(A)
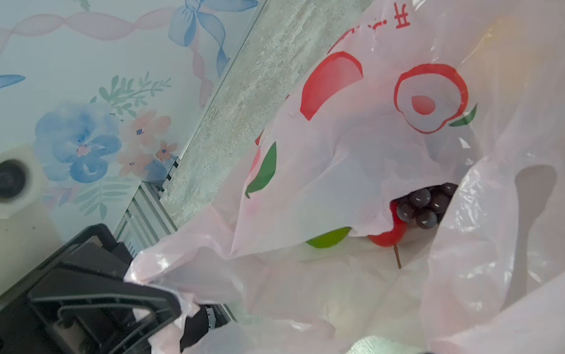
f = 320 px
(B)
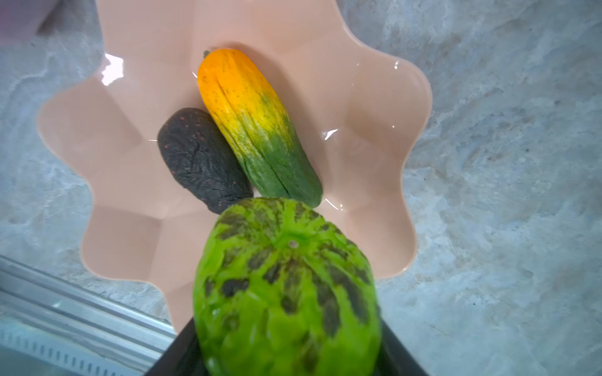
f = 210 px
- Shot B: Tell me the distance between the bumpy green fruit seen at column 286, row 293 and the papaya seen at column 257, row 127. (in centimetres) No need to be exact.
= 11
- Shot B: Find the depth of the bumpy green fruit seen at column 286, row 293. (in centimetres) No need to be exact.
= 6
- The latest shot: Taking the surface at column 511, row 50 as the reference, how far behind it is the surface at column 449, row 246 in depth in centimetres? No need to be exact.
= 4
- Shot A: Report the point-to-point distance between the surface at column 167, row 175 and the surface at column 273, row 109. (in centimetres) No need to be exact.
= 28
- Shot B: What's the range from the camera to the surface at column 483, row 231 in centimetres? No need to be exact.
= 20
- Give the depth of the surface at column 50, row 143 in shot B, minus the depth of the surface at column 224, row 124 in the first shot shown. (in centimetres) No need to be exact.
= -42
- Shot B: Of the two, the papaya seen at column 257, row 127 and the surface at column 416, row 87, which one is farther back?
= papaya seen at column 257, row 127
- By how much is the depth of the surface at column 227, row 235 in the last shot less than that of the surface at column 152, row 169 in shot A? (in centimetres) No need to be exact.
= 59
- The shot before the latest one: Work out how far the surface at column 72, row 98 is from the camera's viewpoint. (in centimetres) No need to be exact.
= 50
